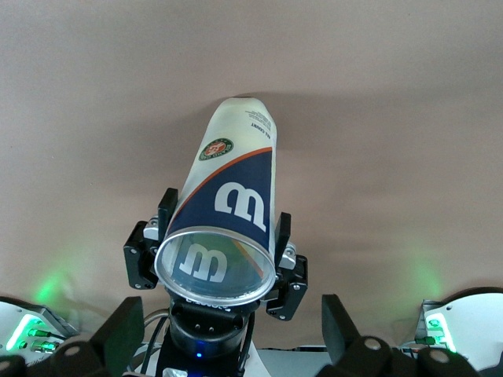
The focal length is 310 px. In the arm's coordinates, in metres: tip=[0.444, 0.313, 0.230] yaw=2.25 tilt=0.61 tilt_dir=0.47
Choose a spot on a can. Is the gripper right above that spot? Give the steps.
Can: pixel (236, 173)
Where the gripper would land: (242, 253)
Offset right in the picture: about -0.012 m
Offset up in the picture: about 0.024 m
Picture right, in the arm's axes = (cos(yaw), sin(yaw)) = (cos(2.25), sin(2.25)) = (-0.628, 0.778)
Picture up, in the arm's axes = (-sin(yaw), cos(yaw)) = (-0.778, -0.628)
Move = offset right * picture right + offset up * picture up = -0.012 * (-0.628, 0.778) + 0.024 * (-0.778, -0.628) = (-0.011, -0.024) m
New position = tip + move = (0.444, 0.313) + (-0.011, -0.024) = (0.433, 0.289) m
Length of the move = sqrt((-0.011)^2 + (-0.024)^2) = 0.026 m
Lined up (within 0.02 m)? 0.026 >= 0.02, so no
